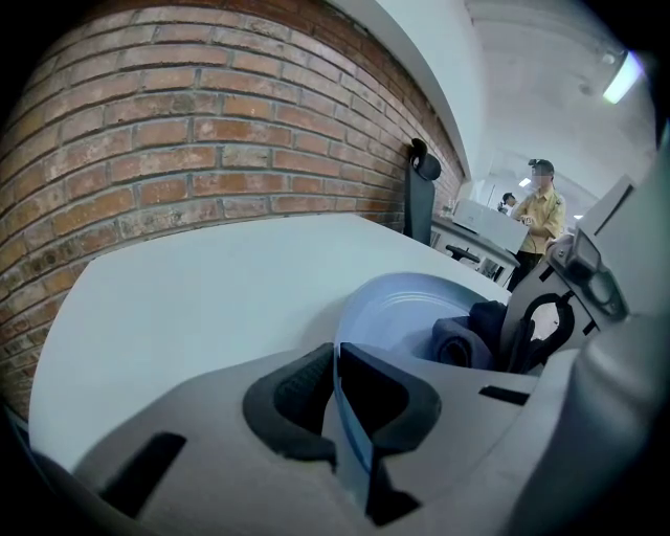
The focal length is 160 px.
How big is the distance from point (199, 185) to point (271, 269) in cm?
26.9

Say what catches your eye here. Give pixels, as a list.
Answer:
- brick wall (157,137)
- cloth (465,336)

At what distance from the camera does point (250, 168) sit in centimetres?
31.4

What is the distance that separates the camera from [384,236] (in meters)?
0.449

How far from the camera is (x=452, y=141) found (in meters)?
0.913

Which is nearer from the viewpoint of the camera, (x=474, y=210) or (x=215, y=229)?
(x=215, y=229)

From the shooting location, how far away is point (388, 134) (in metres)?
0.539

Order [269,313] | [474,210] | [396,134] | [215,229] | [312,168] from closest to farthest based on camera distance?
[269,313] < [215,229] < [312,168] < [396,134] < [474,210]

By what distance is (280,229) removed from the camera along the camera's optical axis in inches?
14.15

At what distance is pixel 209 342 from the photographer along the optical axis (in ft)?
0.376

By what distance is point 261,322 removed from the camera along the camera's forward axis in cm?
14.7

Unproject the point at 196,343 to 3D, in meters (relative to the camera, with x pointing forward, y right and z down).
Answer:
(0.109, -0.126, 0.071)

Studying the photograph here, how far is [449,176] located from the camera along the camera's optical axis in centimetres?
134.7

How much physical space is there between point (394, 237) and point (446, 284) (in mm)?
279

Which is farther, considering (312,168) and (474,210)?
(474,210)

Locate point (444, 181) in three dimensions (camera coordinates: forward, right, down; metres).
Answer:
(1.277, 1.091, -0.846)

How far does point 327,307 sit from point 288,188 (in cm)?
36.7

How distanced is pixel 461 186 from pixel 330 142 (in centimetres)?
271.8
